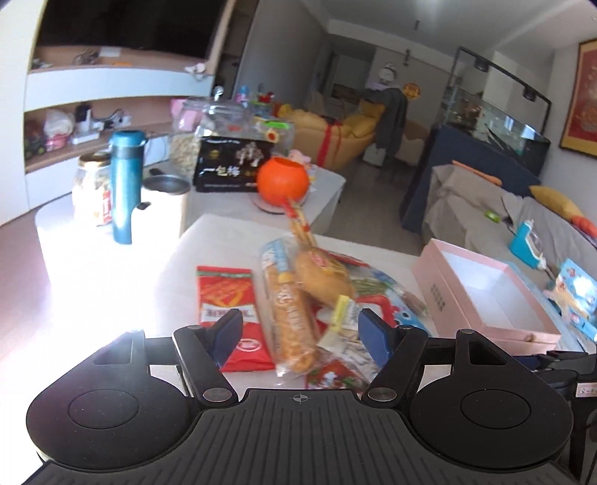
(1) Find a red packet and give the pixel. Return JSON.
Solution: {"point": [227, 299]}
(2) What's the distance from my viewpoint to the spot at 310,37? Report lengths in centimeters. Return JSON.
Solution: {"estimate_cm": 390.4}
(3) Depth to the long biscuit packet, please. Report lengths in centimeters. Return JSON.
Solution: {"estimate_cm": 23.6}
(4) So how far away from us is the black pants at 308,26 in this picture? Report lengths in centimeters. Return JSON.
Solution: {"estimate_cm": null}
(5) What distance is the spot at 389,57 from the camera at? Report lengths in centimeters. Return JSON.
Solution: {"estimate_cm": 451.0}
